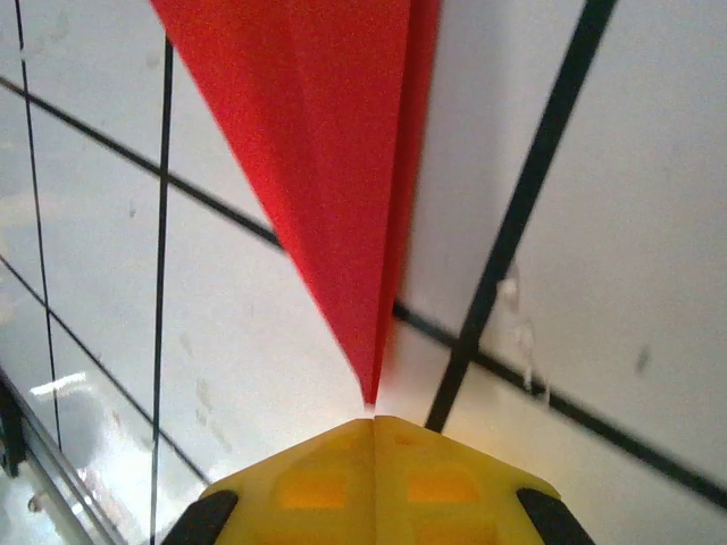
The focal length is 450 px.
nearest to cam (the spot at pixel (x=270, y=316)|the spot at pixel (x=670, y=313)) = The spot at pixel (x=670, y=313)
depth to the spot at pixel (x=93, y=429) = 9 inches
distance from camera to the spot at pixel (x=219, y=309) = 5 inches
